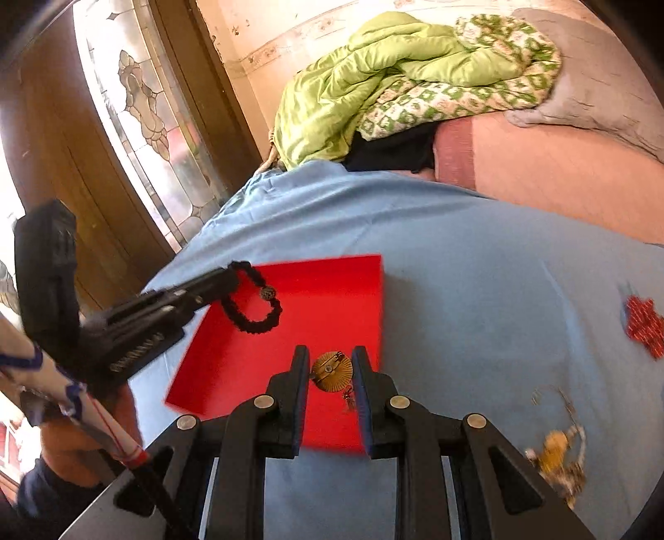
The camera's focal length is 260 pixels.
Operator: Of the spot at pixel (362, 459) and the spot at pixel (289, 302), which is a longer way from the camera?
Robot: The spot at pixel (289, 302)
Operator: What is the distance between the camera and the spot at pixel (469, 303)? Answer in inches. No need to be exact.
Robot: About 11 inches
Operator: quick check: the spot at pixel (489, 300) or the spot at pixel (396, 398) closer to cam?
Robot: The spot at pixel (396, 398)
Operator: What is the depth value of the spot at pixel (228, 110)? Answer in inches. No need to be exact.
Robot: About 35 inches
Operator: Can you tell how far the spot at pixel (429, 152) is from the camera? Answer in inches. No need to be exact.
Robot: About 21 inches
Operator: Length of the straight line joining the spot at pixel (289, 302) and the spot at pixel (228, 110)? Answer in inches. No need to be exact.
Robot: About 41 inches
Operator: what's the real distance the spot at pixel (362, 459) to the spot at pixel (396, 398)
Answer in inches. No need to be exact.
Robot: About 6 inches
